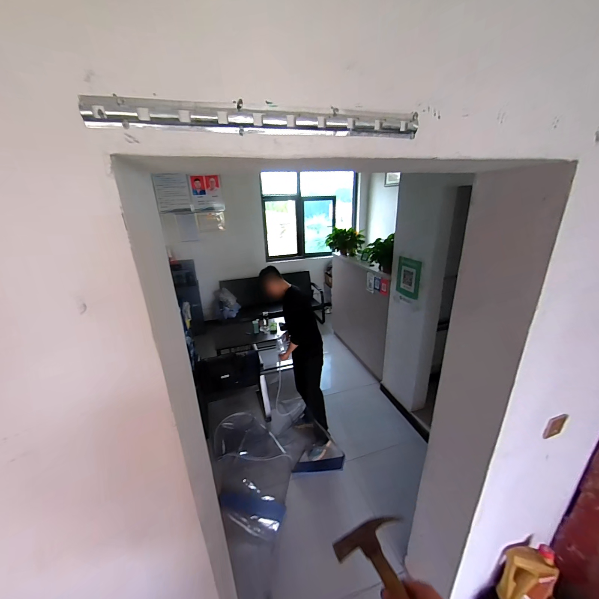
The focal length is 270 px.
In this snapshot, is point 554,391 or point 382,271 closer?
point 554,391

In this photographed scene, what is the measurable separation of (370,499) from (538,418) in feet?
4.009

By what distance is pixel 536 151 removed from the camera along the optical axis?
0.593 meters

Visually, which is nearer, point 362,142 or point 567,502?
point 362,142

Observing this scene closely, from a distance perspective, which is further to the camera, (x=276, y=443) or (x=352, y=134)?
(x=276, y=443)

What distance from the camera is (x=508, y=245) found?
0.811 meters

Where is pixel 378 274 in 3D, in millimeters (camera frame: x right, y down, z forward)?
(792, -254, 2668)

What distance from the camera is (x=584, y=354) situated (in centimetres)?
115.8

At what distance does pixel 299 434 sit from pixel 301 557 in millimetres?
898

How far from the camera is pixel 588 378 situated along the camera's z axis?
113.2 cm

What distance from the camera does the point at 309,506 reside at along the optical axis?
1738mm

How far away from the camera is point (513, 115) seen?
51.1cm

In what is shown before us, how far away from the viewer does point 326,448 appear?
6.949 feet

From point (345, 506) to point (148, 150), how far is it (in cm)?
207.4

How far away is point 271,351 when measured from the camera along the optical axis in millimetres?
2461

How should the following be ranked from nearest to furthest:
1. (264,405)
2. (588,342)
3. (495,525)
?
(588,342), (495,525), (264,405)

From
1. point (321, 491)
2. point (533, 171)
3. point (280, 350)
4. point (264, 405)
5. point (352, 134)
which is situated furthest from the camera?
point (264, 405)

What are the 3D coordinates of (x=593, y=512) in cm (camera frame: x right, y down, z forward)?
(132.5, 96.0, 120.6)

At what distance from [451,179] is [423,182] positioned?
0.212 meters

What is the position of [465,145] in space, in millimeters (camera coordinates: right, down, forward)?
(352, -326, 567)

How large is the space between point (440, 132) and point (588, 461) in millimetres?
1590

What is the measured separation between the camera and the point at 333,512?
166.8 centimetres

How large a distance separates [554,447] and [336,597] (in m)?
1.340
